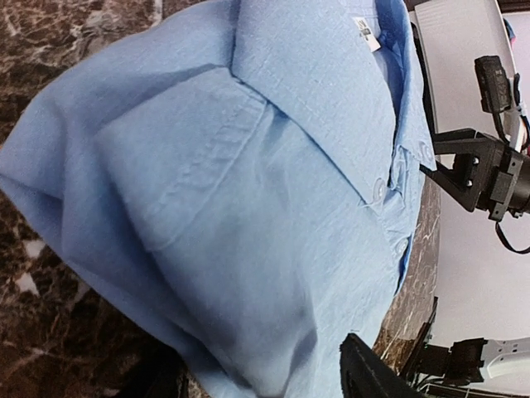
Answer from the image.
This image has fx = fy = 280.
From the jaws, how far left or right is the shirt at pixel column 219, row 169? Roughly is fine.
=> left: 12 mm
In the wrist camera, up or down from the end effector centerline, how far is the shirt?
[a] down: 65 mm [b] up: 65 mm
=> b
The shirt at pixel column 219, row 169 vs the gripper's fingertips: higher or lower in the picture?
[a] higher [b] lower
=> a
